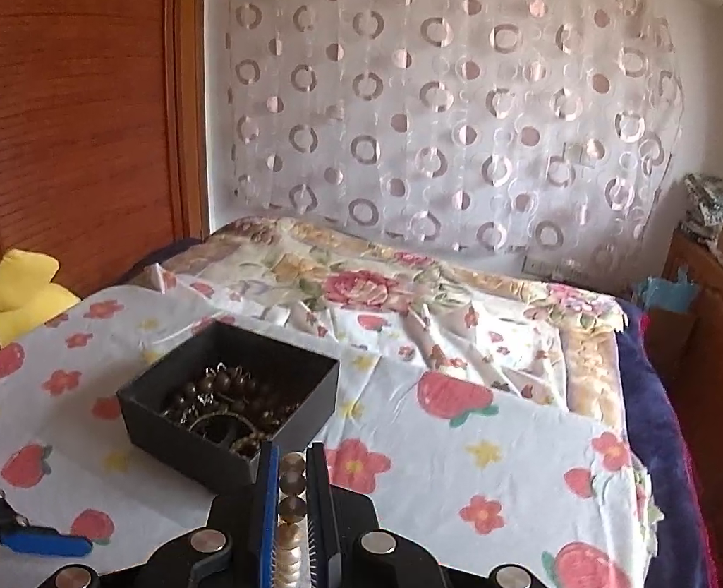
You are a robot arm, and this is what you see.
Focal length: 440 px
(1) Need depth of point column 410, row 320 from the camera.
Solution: Roughly 1067 mm from the viewpoint.
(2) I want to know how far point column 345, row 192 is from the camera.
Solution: I'd estimate 2193 mm.
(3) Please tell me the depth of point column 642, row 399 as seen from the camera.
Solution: The depth is 876 mm.
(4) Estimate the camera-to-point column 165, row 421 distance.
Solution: It's about 263 mm away.
